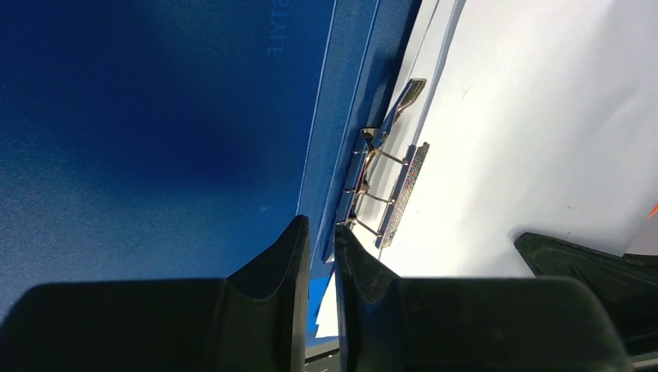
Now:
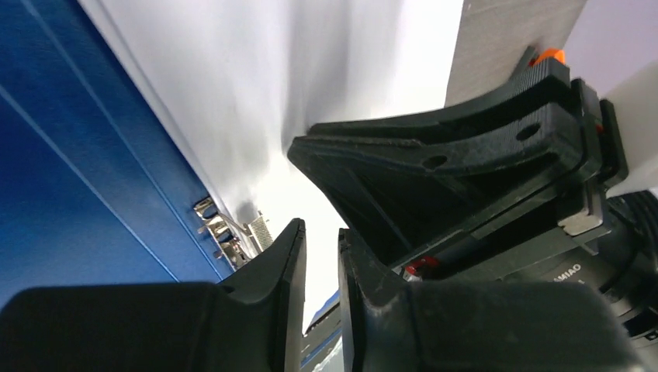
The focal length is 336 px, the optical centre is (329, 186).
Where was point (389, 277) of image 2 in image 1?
on the gripper
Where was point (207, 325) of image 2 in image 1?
on the gripper
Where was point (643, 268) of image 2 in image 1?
out of view
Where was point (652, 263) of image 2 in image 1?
out of view
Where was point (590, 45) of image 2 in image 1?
out of view
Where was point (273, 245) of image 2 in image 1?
on the gripper
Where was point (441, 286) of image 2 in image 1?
on the gripper
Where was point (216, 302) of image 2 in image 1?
on the gripper
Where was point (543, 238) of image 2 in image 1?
out of view
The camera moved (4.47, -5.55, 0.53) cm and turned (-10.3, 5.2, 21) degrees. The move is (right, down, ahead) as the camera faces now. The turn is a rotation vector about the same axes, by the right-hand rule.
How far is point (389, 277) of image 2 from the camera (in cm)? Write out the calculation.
In image 1: it moves with the camera, so can't triangulate
Depth ≈ 8.2 cm
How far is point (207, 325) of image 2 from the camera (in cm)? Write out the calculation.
In image 1: it moves with the camera, so can't triangulate
Depth ≈ 3.6 cm
